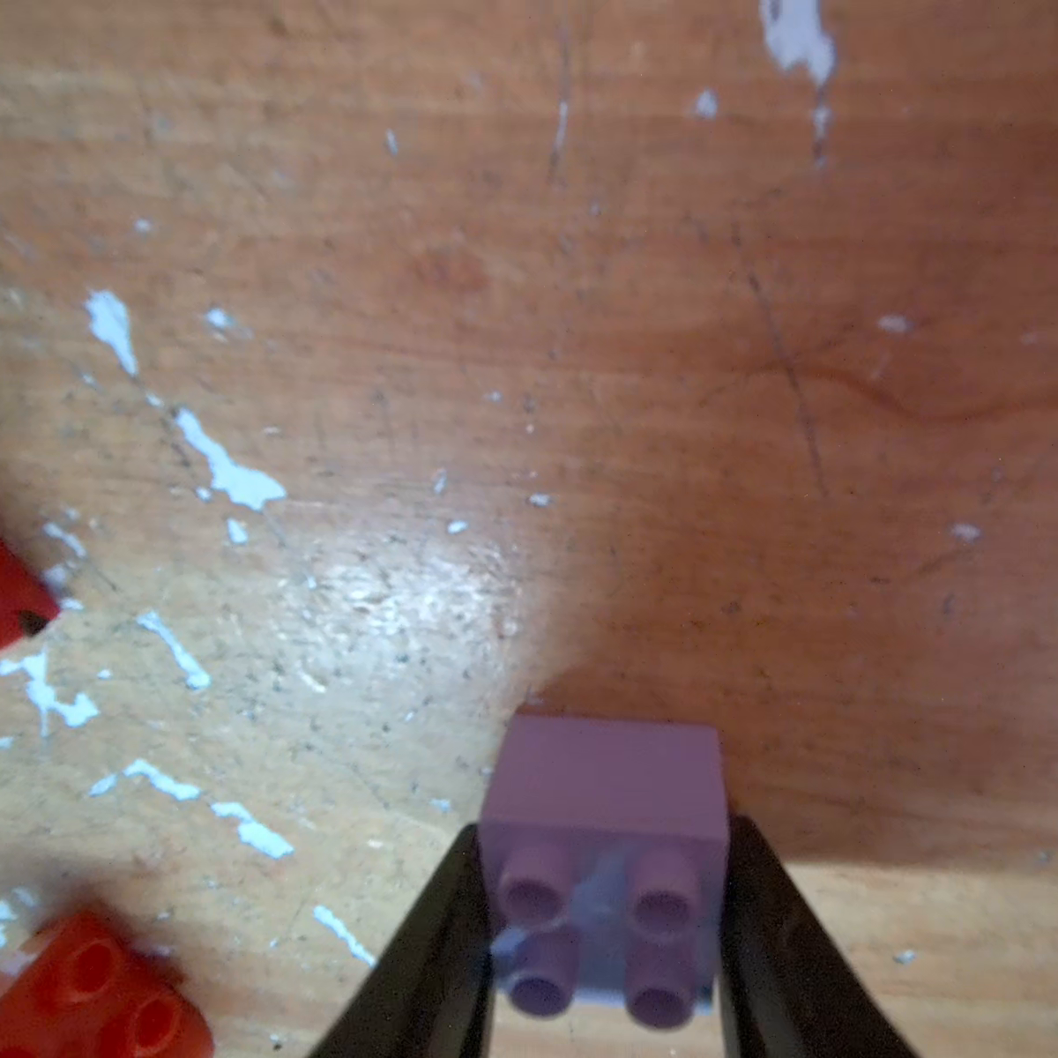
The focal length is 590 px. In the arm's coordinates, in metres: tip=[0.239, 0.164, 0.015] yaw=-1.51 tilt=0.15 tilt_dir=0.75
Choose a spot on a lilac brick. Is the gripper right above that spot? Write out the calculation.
Lilac brick: pixel (603, 828)
Spot straight below the gripper: (610, 855)
Error right in the image ≈ 0.001 m
Error up in the image ≈ 0.018 m
Image right, in the arm's axes = (cos(yaw), sin(yaw)) = (cos(-1.51), sin(-1.51)) = (0.061, -0.998)
Image up, in the arm's axes = (-sin(yaw), cos(yaw)) = (0.998, 0.061)
Move = error right × image right + error up × image up = 0.001 × (0.061, -0.998) + 0.018 × (0.998, 0.061) = (0.018, 0.000) m
New position = tip + move = (0.239, 0.164) + (0.018, 0.000) = (0.257, 0.164) m
Length of the move = √(0.018² + 0.000²) = 0.018 m
Lined up (within 0.02 m)? 0.018 < 0.02, so yes
